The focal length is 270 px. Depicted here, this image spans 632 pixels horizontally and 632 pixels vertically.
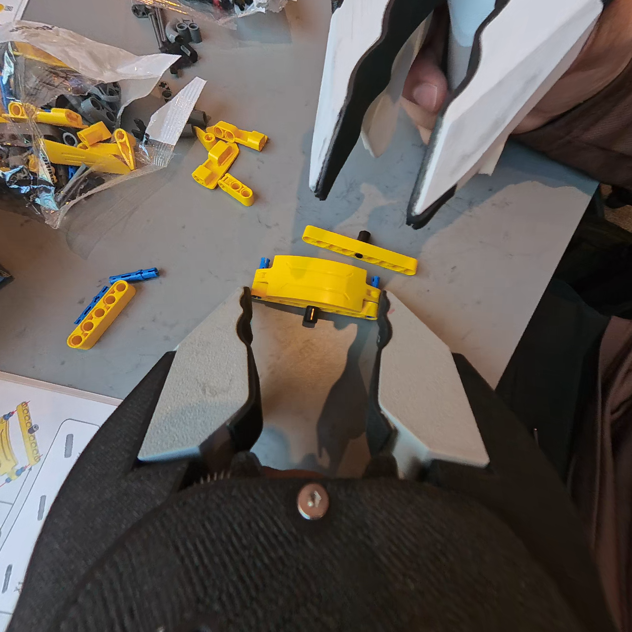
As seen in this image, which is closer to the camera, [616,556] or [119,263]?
[119,263]

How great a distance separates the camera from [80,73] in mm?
134

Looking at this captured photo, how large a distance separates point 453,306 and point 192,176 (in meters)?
0.183

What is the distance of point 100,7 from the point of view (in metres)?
0.197

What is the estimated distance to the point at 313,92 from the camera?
19.6 cm

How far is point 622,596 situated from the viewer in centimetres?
17.3

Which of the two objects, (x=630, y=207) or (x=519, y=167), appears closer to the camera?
(x=519, y=167)

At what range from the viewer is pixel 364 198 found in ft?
0.580

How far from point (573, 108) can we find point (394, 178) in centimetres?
10.6

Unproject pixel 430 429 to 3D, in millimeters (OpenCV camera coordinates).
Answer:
(29, 28, 66)

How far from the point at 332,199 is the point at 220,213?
0.072 metres

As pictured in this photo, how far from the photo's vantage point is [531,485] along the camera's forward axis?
0.056m

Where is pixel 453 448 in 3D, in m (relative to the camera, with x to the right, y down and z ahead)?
(0.032, 0.031, 0.062)

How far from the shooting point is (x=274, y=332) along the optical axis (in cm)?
14.9

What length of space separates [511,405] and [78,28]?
0.453m

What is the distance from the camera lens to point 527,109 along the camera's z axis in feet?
0.246

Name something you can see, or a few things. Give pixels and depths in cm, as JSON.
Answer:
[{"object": "curved yellow plastic panel assembly", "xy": [314, 283], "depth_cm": 13.8}, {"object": "long yellow holed beam", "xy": [359, 249], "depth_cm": 15.7}, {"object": "grey table", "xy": [171, 239], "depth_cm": 15.7}]

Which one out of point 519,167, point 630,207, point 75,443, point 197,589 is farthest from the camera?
point 630,207
